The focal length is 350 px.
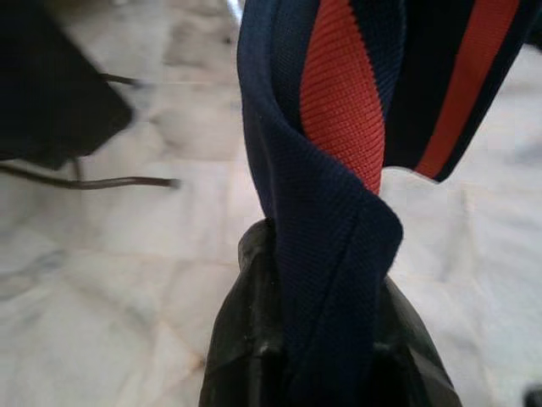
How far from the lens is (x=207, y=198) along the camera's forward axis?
89.8cm

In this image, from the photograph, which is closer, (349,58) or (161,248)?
(349,58)

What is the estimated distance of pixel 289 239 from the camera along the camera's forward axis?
0.199 ft

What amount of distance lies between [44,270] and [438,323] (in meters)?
0.937

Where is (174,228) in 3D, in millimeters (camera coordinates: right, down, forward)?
(-254, 63, 872)

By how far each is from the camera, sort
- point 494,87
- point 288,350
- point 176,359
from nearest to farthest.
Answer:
point 288,350 < point 494,87 < point 176,359

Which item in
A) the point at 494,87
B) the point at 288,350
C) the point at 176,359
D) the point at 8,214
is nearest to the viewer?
the point at 288,350

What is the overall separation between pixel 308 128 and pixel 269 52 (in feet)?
0.061

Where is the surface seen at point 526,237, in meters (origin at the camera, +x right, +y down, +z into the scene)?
(0.568, 0.077, 0.771)

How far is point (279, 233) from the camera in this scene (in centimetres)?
6.4

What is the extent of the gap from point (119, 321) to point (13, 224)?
0.448 meters

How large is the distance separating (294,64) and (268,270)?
0.039 metres

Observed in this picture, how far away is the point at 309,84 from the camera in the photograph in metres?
0.063

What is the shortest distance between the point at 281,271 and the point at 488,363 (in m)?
0.769

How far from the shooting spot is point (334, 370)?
5.6 centimetres

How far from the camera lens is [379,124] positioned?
0.207ft

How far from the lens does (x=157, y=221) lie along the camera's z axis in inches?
34.88

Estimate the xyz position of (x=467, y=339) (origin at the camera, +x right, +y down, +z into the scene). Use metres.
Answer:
(0.382, 0.268, 0.676)

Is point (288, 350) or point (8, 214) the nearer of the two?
point (288, 350)

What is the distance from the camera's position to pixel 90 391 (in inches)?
29.79

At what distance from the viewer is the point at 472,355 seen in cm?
66.0
